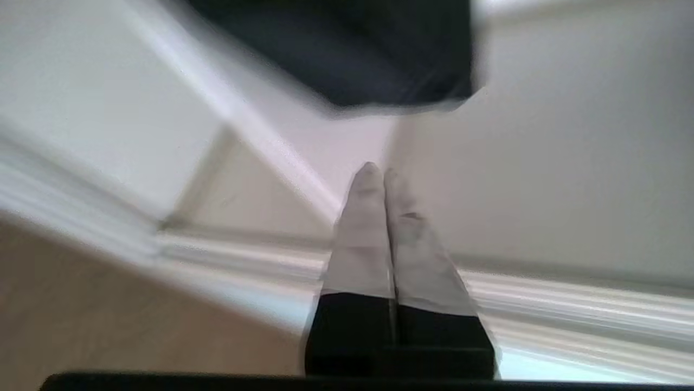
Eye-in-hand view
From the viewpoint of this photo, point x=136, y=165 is 0.664 m away.
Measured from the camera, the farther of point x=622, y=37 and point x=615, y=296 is point x=622, y=37.
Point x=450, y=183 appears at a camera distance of 0.516 m.
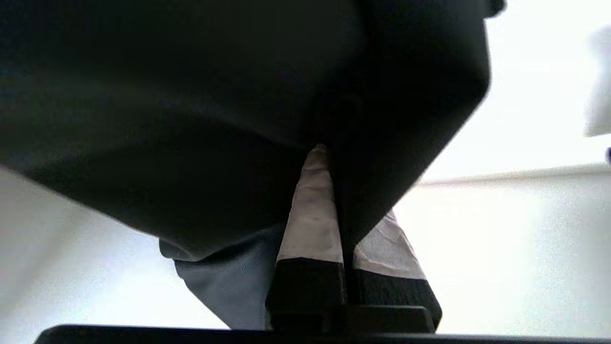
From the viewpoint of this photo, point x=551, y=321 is 0.394 m away.
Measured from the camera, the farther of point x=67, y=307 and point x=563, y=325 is point x=67, y=307.
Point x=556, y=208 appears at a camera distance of 0.515 m.
